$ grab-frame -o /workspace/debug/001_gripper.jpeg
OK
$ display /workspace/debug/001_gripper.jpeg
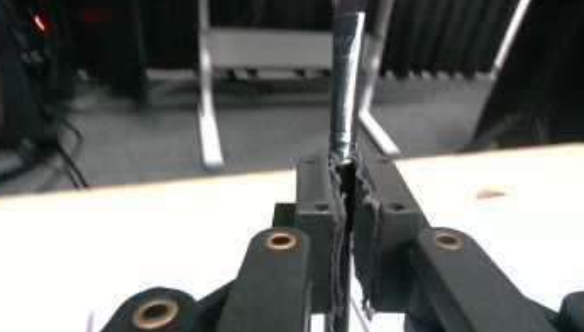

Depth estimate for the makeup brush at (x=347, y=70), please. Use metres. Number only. 0.11
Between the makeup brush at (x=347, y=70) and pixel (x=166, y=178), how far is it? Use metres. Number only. 1.30
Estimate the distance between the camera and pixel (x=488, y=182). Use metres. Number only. 0.35
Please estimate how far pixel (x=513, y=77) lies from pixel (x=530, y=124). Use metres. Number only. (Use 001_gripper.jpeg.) 0.17
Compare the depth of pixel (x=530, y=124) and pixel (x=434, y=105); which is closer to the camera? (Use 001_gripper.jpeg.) pixel (x=530, y=124)
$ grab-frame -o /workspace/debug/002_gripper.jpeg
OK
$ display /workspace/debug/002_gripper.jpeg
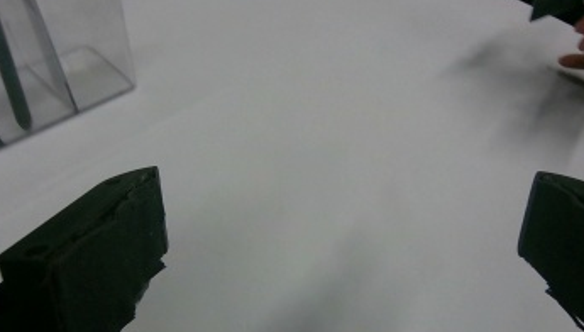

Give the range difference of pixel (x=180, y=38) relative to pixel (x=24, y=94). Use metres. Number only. 0.10
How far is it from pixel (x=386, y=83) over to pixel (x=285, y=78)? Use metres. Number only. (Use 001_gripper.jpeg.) 0.62
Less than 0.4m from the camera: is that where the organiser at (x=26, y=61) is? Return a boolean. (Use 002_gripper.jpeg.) True
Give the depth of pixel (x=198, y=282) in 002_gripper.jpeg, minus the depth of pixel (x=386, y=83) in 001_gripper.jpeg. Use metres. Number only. -2.03
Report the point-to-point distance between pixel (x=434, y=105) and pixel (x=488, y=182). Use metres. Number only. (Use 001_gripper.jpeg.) 1.83
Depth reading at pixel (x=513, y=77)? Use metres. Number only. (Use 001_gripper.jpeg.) 1.23
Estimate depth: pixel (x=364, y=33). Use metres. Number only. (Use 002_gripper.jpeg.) 0.35
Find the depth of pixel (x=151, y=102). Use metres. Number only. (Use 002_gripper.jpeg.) 0.25
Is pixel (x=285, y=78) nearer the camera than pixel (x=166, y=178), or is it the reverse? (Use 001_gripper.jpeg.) pixel (x=166, y=178)
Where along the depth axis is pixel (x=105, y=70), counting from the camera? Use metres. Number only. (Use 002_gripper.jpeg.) 0.23
